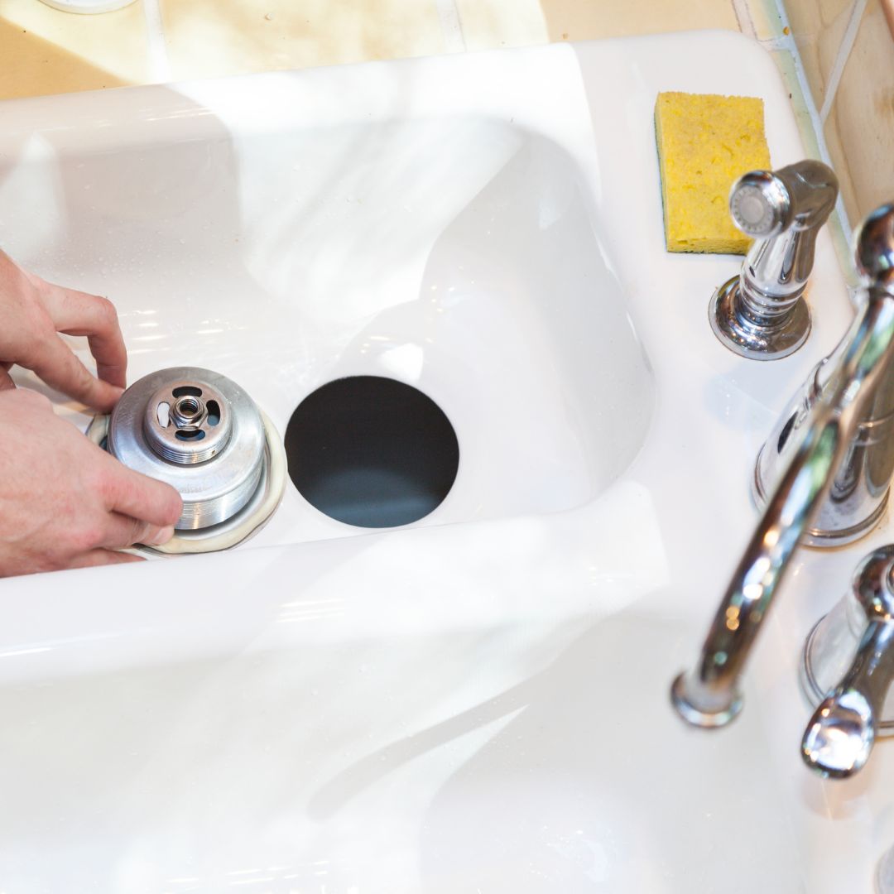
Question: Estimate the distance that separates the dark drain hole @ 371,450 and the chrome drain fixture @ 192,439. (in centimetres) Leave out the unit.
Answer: 11.0

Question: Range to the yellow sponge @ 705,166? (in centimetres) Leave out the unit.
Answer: 84.9

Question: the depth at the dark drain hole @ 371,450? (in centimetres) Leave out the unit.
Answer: 93.7

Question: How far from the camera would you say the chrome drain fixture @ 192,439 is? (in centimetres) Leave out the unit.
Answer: 87.5

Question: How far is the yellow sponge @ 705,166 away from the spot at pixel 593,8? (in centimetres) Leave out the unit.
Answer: 16.4

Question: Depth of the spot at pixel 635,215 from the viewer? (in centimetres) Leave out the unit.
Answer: 85.2

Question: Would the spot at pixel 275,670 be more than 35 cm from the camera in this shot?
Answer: yes

